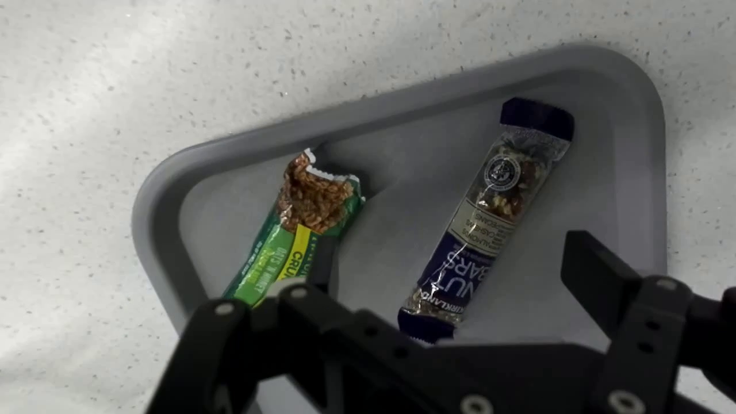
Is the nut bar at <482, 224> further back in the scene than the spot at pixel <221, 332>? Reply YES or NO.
YES
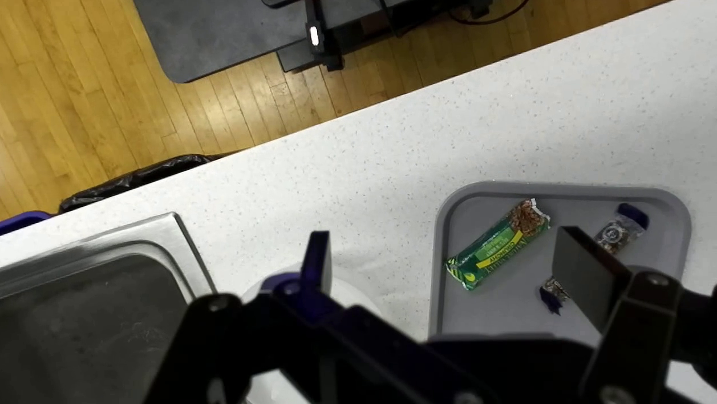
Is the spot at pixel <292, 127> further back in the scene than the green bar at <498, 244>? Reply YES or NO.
YES
